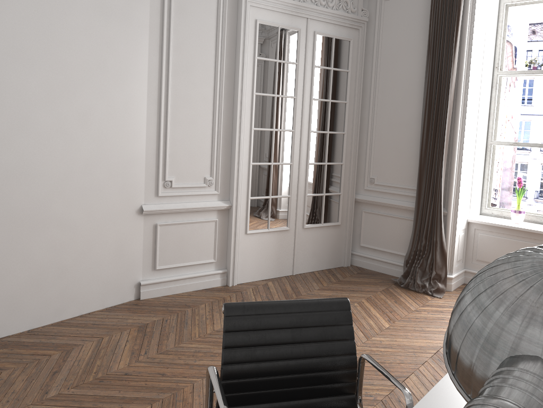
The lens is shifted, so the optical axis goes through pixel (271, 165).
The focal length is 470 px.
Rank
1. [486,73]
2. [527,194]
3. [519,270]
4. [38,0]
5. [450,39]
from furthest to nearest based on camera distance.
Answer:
[527,194], [486,73], [450,39], [38,0], [519,270]

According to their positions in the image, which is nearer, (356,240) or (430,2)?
(430,2)

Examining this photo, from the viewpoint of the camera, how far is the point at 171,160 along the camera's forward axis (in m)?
4.09

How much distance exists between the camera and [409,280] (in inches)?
183

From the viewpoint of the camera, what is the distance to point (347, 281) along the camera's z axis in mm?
4805

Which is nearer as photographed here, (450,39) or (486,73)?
(450,39)

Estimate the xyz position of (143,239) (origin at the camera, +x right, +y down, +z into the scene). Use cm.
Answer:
(-110, 63, 403)

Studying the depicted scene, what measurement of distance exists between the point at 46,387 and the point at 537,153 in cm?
724

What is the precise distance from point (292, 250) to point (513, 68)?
16.4 feet

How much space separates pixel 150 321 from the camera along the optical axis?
361 cm

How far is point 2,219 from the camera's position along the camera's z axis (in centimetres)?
315

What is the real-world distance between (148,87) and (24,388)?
2.32m

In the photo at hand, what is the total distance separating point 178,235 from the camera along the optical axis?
4.20 m

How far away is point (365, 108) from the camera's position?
17.2 feet

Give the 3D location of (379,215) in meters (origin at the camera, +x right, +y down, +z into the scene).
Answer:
(1.20, 0.55, 5.17)

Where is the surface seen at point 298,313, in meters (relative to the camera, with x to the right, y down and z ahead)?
(0.10, 0.52, 1.67)

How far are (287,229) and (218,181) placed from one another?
941 mm

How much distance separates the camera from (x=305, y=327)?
5.47 feet

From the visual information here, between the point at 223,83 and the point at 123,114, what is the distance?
0.97 m

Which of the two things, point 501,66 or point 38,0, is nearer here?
point 38,0

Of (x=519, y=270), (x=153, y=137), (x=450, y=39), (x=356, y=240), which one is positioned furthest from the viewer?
(x=356, y=240)

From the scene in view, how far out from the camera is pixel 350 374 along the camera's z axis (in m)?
1.68

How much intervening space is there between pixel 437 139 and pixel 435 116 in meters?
0.24
